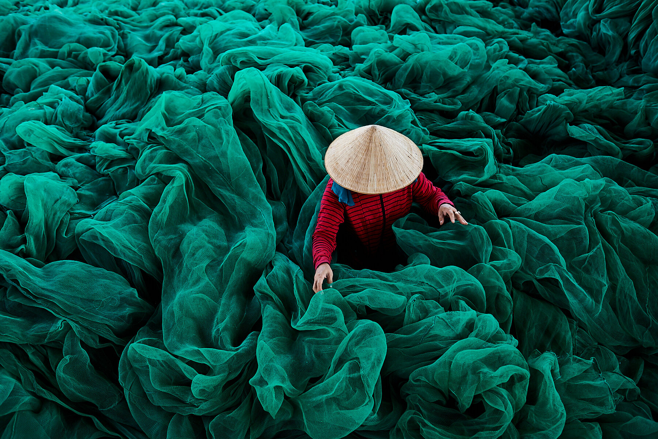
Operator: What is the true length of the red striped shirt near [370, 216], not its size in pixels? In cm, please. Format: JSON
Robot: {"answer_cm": 63}
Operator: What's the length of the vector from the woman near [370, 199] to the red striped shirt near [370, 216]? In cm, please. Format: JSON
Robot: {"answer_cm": 10}
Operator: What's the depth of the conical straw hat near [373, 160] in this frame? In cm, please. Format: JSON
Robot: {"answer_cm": 193}
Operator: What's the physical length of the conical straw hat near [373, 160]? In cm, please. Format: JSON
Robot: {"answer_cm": 40}
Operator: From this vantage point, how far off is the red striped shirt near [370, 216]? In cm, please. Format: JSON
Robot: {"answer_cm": 220}
